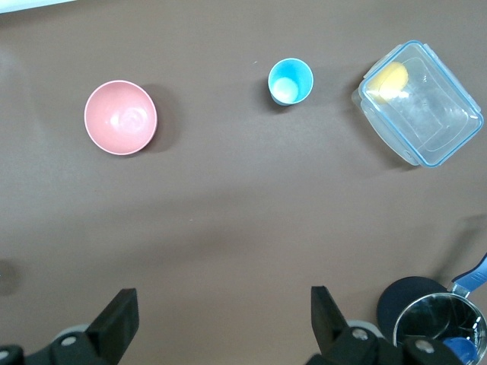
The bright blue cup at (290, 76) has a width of 3.3 inches.
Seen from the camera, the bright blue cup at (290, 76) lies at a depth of 22.0 inches.
